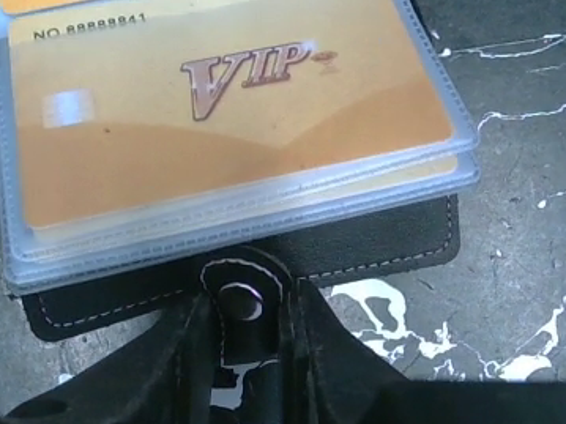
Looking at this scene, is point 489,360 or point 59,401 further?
point 489,360

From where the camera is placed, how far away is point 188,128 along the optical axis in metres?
0.125

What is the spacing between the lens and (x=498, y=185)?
163 mm

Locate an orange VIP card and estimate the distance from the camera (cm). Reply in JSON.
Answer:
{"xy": [234, 96], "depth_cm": 12.9}

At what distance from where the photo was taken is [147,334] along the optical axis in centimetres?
10.4

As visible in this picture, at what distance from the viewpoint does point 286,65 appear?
13.2 centimetres

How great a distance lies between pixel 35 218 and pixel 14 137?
0.066 ft

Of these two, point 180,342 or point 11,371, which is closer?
point 180,342

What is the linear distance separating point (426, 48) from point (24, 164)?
0.288ft

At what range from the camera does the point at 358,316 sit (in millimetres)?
159

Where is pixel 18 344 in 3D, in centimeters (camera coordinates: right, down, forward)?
(-6.5, 3.2, 15.0)

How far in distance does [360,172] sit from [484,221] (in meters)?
0.059

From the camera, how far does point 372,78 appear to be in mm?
130

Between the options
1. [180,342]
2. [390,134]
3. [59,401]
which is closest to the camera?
[59,401]

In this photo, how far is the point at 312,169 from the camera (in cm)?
12.0

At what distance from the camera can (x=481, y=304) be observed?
16.3 cm

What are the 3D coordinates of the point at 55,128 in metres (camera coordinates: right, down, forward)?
(-0.046, -0.017, 0.126)
